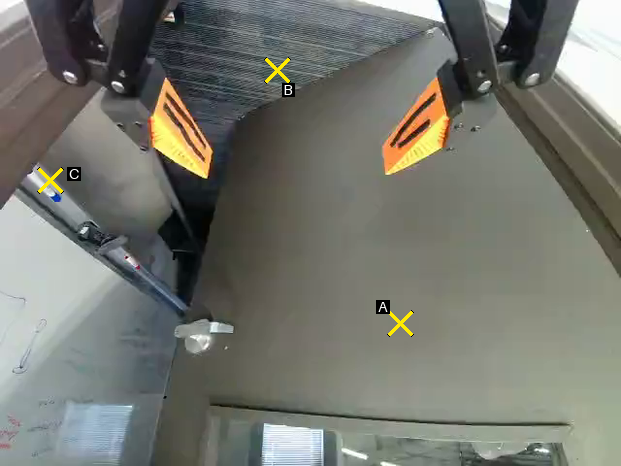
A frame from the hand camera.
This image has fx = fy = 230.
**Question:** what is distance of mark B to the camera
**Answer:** 39.8 in

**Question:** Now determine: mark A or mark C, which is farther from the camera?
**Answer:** mark C

